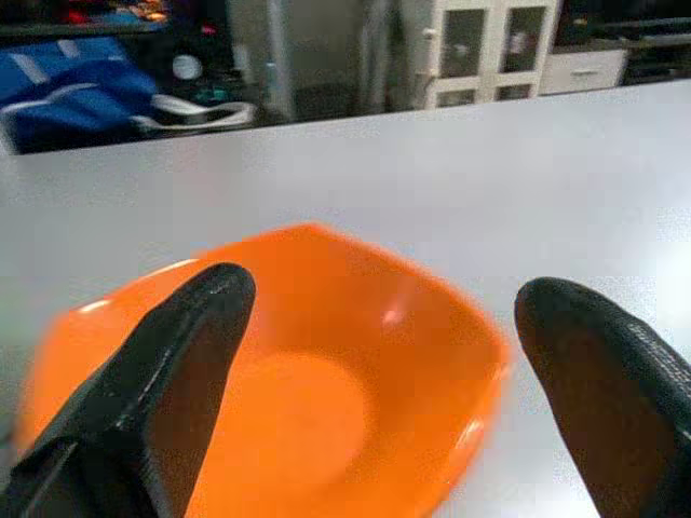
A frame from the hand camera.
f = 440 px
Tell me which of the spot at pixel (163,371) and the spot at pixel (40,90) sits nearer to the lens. The spot at pixel (163,371) is the nearer one.
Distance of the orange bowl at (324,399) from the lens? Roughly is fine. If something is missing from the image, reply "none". Depth: 9 inches.
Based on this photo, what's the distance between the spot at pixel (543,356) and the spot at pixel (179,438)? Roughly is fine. Around 3 inches.
